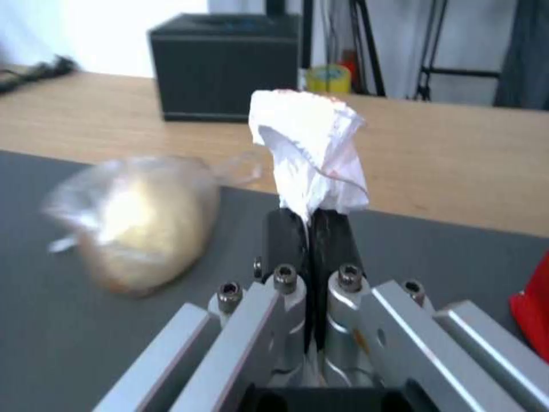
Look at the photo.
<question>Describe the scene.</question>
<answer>A gripper with dark fingertips holds a crumpled white piece of paper or tissue above a table with a dark grey mat. To the left is a clear bag with a round, pale yellowish item inside, and a red object is partly visible at the right edge. A black box-like object stands on the wooden surface behind, with a roll of yellow tape and some stand legs nearby.</answer>
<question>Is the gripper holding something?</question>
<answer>Yes, something white and crumpled.</answer>
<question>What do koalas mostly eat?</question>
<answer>Eucalyptus leaves</answer>
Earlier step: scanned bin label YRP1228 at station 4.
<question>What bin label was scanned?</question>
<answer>YRP1228</answer>
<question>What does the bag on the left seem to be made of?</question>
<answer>Plastic</answer>
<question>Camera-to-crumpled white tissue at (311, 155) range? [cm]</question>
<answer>Around 11.3 cm.</answer>
